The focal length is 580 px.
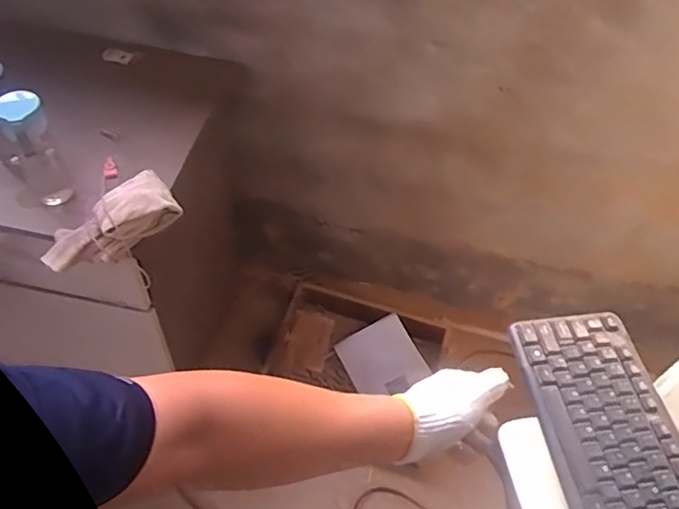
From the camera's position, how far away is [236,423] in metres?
0.42

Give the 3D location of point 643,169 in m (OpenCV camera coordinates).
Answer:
(0.701, -0.197, 1.367)

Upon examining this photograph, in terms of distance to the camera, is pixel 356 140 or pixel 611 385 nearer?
pixel 611 385

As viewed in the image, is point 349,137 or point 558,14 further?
point 349,137

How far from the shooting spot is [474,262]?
1.66 meters

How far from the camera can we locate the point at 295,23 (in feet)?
4.02

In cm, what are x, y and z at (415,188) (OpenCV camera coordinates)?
(20.0, -17.4, 153.6)

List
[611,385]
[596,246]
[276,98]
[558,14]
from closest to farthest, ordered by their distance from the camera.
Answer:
[611,385] → [558,14] → [276,98] → [596,246]

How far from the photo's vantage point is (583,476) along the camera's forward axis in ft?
1.82

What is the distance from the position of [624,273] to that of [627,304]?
10.6cm

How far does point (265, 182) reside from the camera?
154.8 cm

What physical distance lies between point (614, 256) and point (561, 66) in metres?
0.57

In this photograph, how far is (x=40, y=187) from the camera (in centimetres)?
101.2

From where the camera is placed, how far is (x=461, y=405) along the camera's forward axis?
1.811ft

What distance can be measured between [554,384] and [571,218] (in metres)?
1.00

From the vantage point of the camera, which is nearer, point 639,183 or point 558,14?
point 558,14

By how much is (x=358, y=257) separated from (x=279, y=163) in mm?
380

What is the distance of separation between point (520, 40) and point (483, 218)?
511 millimetres

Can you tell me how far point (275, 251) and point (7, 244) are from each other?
0.82 metres

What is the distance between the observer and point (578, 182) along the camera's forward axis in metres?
1.44

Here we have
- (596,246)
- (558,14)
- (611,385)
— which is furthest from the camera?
(596,246)

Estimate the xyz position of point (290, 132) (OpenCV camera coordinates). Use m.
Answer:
(-0.121, -0.301, 1.425)

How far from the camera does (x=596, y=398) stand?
60.5 cm
